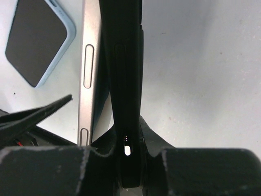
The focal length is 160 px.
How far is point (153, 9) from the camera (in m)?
0.142
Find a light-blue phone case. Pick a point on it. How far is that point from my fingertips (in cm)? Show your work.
Where the fingertips would meet: pixel (130, 117), depth ≈ 14.9 cm
Light-blue phone case: pixel (38, 38), depth ≈ 21.0 cm
Forward = object depth - fingertip depth = 21.0 - 14.9 = 6.1 cm
Right of the fingertips ≈ -12.3 cm
Down from the fingertips ≈ -9.7 cm
Total distance = √(forward² + right² + down²) = √(6.1² + (-12.3)² + (-9.7)²) = 16.8 cm
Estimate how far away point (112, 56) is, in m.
0.059
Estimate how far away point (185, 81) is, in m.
0.162
